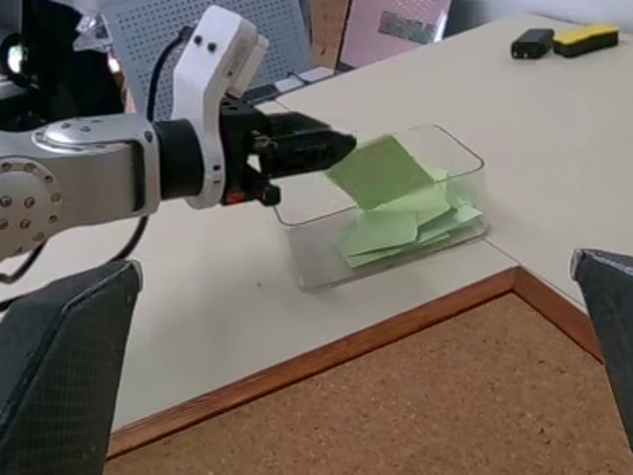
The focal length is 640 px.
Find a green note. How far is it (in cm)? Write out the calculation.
Location: (378, 173)
Edge pixels: (353, 198), (409, 155)
Size in pixels = sqrt((409 - 353)^2 + (198 - 155)^2) = 71 px
True size: about 5.2 cm
Depth = focal length * true size / size in pixels = 640 * 5.2 / 71 = 46.9 cm
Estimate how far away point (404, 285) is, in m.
0.41
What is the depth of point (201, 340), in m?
0.40
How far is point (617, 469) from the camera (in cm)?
26.2
